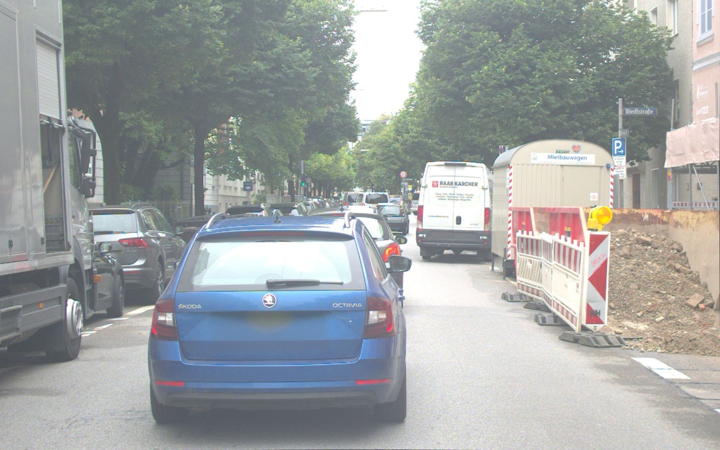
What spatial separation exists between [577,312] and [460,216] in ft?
59.6

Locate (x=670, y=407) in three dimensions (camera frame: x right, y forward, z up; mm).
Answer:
(2470, 10154, -1468)

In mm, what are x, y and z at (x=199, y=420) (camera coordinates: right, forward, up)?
(-999, 8130, -1261)

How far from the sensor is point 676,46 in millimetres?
39663

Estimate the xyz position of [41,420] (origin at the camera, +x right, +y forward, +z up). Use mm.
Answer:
(-2304, 9351, -1444)

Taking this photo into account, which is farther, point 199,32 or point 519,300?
point 199,32

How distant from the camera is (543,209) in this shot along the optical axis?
2162 cm

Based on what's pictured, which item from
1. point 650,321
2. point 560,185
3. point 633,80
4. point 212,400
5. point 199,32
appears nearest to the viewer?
point 212,400

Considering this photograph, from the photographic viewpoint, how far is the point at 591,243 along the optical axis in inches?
609

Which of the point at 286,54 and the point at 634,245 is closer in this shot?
the point at 634,245

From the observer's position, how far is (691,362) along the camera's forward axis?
13140 mm

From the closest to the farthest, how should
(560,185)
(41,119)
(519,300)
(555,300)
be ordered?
(41,119) < (555,300) < (519,300) < (560,185)

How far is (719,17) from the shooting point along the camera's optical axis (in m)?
31.7

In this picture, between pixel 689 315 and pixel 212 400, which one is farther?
pixel 689 315

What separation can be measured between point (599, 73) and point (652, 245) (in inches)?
922

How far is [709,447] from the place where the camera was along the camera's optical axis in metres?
8.37

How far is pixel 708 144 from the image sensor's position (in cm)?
2991

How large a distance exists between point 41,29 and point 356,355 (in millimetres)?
5159

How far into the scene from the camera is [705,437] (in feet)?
28.6

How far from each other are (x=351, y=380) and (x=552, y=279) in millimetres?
11509

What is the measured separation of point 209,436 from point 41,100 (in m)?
4.26

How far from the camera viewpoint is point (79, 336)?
12935 mm

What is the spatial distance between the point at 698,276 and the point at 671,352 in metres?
3.37
